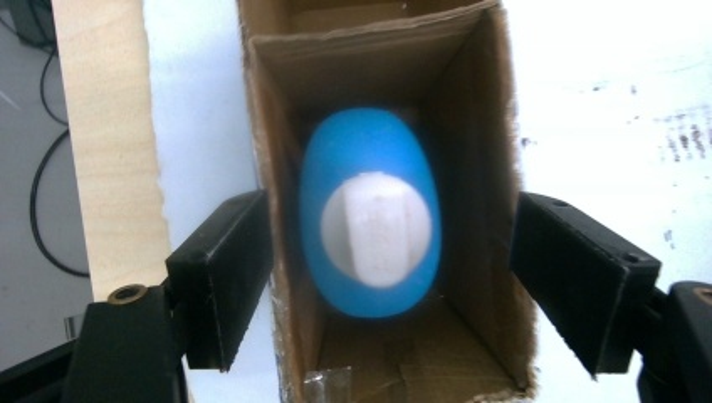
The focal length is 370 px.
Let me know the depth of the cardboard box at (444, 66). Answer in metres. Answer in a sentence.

The scene depth at the cardboard box at (444, 66) is 0.191 m.

